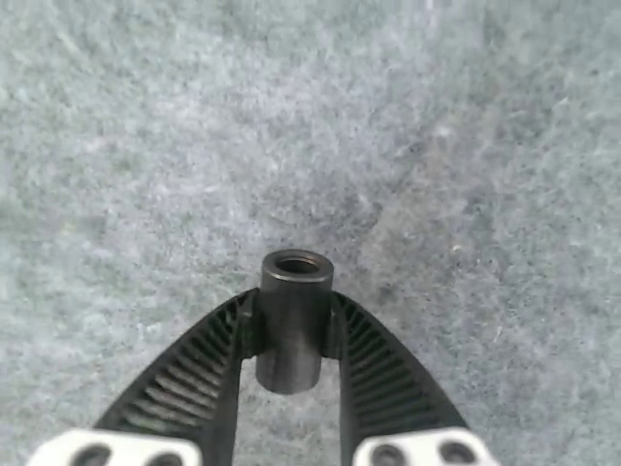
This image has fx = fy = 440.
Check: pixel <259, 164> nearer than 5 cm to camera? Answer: no
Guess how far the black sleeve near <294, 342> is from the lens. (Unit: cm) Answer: 11.4 cm
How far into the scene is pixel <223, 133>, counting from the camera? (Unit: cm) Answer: 12.6 cm
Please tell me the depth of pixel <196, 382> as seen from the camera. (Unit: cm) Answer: 9.1 cm
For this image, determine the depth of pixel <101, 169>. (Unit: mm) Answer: 126 mm
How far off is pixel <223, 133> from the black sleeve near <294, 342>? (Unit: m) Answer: 0.062 m
